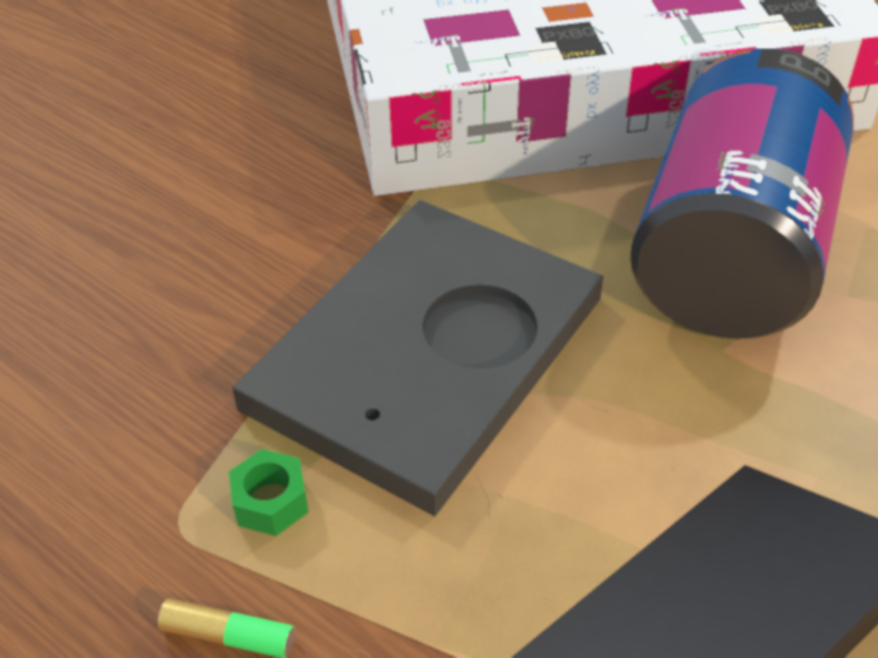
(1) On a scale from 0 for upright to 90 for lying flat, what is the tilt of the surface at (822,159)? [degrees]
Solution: 46 deg.
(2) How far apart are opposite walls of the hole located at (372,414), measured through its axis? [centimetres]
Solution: 0.6 cm.
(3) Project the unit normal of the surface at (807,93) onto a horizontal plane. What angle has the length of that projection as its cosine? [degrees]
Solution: 68 deg.
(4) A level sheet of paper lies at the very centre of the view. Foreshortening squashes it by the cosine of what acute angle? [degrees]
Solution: 43 deg.
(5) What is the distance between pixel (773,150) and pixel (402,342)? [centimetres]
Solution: 16.0 cm.
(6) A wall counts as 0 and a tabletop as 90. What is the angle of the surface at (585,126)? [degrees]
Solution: 0 deg.
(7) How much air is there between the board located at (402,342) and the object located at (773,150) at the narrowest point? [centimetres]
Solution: 1.5 cm.
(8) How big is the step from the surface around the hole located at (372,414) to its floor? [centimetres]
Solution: 0.6 cm.
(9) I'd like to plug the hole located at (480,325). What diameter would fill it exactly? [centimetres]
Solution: 4.6 cm.
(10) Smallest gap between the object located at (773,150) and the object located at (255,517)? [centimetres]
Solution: 15.2 cm.
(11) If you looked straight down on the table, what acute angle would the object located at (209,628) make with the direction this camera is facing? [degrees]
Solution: 75 deg.
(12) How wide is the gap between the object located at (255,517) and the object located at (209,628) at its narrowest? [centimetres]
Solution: 3.4 cm.
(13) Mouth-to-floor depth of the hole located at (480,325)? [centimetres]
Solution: 0.6 cm.
